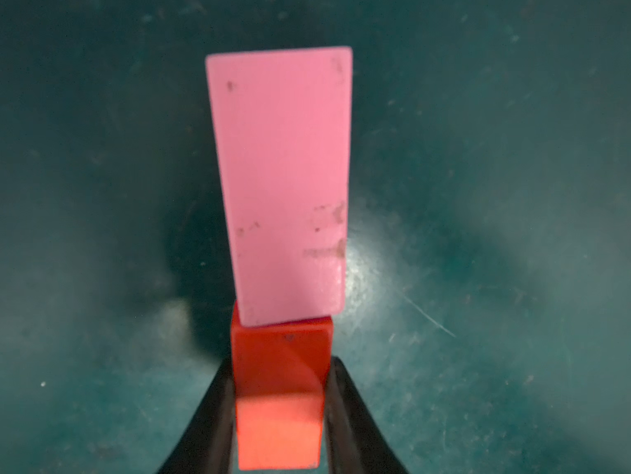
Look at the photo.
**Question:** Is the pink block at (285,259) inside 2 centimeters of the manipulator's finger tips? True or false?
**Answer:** false

